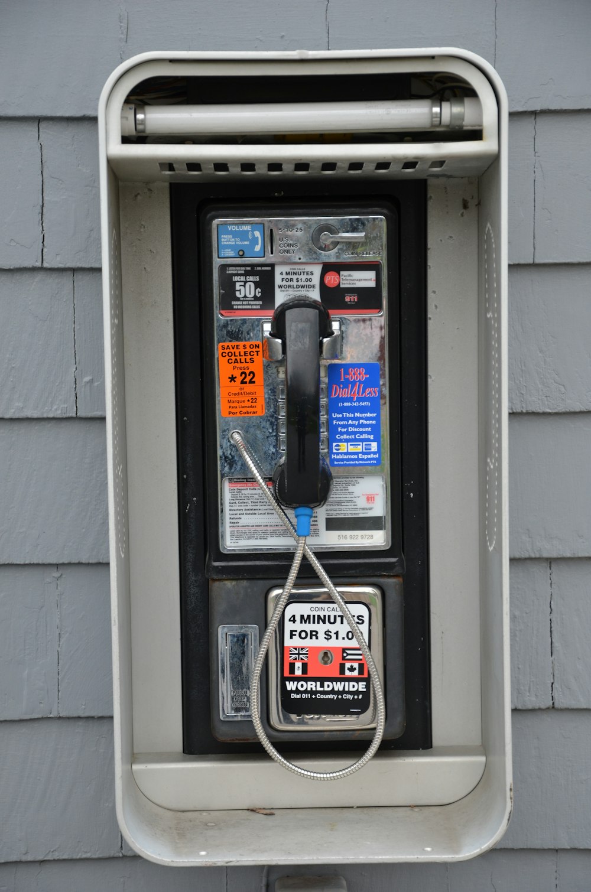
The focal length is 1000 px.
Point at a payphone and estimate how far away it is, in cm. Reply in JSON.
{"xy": [305, 448], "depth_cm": 94.0}
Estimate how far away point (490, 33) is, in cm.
106.2
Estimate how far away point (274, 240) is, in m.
0.958
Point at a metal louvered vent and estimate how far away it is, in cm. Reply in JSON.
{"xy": [297, 167], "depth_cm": 95.5}
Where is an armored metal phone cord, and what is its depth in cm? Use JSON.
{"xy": [276, 621], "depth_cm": 93.7}
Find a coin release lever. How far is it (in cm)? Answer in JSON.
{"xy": [333, 237], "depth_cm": 95.8}
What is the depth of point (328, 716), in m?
0.979
